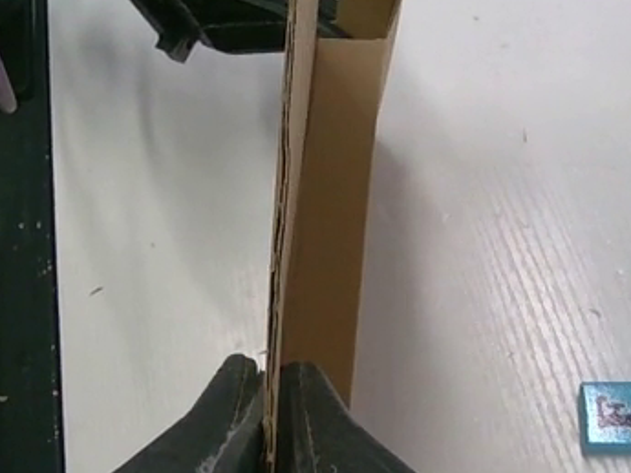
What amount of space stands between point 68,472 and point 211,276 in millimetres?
140

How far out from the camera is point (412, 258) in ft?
1.293

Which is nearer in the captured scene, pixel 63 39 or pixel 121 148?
pixel 121 148

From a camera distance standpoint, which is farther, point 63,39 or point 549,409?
point 63,39

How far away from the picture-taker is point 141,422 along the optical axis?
0.400 m

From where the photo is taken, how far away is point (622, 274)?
358 millimetres

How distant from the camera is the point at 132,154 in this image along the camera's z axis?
486mm

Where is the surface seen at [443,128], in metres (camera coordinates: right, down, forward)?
(0.073, -0.062, 0.423)

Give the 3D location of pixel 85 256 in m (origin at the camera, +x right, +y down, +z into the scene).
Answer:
(-0.150, 0.013, 0.461)

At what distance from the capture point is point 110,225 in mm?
465

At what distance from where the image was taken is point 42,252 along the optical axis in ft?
1.549

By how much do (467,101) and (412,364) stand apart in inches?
6.26

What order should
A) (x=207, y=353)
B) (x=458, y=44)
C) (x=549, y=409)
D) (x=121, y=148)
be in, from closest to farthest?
1. (x=549, y=409)
2. (x=207, y=353)
3. (x=458, y=44)
4. (x=121, y=148)

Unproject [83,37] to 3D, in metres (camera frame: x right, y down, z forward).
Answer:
(-0.177, -0.151, 0.550)

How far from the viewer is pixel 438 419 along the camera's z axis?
353mm

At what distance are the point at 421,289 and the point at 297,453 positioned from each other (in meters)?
0.299

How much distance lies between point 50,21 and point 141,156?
0.172 meters

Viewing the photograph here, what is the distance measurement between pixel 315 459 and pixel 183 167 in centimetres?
39.5

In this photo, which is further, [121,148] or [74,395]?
[121,148]

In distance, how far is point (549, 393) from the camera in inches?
13.54

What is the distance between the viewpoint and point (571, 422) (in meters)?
0.335

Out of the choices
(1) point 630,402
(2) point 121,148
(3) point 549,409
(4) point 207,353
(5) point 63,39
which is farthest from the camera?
(5) point 63,39

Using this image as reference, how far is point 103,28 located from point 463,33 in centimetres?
27.1
